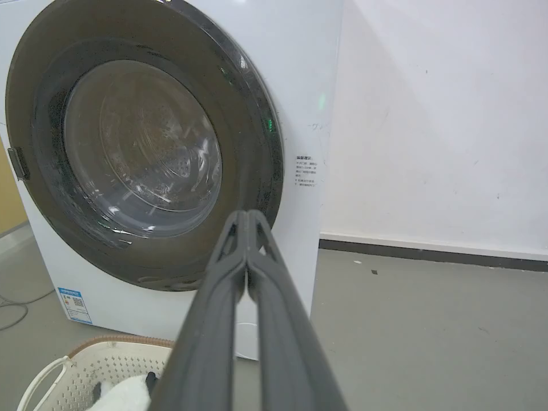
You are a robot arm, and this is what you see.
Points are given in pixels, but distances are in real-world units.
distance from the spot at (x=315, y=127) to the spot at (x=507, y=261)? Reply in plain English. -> The real-world distance between the spot at (x=315, y=127) and the spot at (x=507, y=261) is approximately 979 mm.
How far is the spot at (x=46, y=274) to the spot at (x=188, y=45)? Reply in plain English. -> The spot at (x=188, y=45) lies at a distance from the spot at (x=46, y=274) of about 973 mm.
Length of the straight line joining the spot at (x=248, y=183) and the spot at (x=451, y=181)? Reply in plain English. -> The real-world distance between the spot at (x=248, y=183) and the spot at (x=451, y=181) is approximately 770 mm.
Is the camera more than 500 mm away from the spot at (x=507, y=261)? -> yes
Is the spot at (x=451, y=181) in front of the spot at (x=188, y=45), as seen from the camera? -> no
